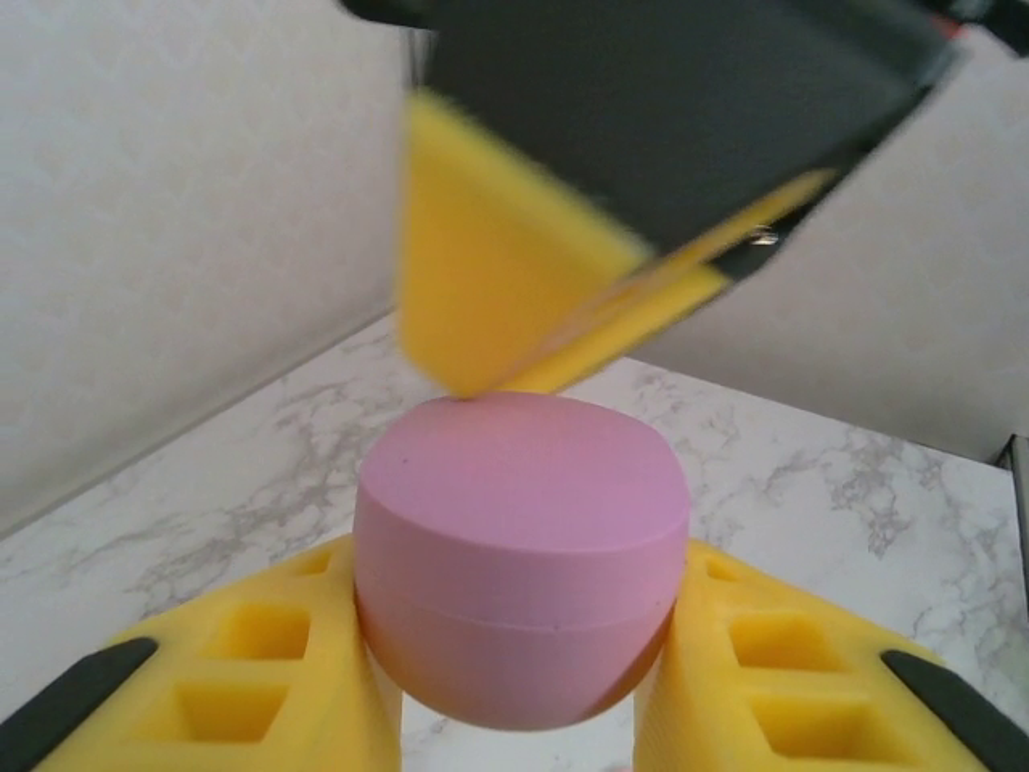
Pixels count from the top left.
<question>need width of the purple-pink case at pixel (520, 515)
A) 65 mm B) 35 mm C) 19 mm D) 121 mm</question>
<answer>B</answer>
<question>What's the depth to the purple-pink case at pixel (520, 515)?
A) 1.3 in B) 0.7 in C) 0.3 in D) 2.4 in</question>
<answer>D</answer>
